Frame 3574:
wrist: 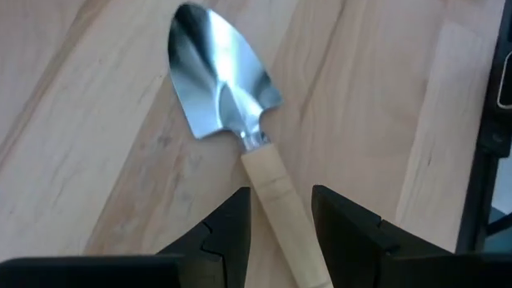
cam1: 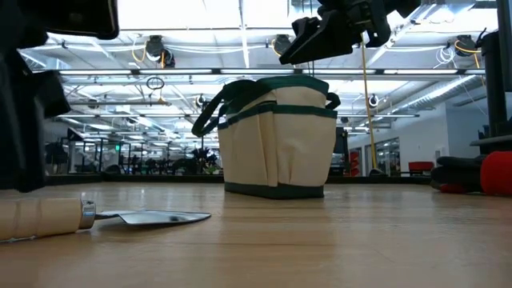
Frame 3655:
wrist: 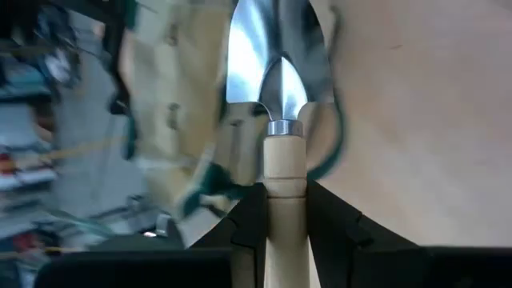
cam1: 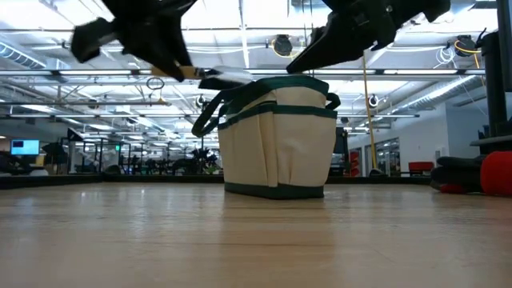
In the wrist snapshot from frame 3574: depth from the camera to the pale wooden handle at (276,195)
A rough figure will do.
About 13cm
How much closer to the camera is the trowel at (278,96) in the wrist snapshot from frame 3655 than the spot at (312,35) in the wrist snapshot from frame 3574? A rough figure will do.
6cm
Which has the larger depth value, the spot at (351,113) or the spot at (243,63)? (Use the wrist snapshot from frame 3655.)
The spot at (351,113)
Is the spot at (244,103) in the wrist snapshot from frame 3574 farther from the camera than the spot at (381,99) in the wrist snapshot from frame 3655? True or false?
False
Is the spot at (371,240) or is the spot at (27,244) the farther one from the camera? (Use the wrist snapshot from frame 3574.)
The spot at (27,244)
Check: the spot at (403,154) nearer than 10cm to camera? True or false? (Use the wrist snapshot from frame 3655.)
False
